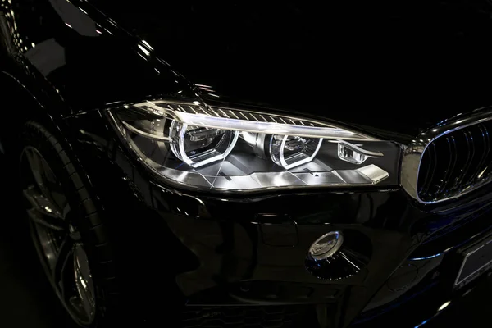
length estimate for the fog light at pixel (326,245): 0.09 m
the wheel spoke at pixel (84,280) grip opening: 0.04 m
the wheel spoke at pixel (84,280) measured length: 0.20 m
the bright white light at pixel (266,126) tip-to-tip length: 0.43 m
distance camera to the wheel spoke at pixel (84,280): 2.19 m
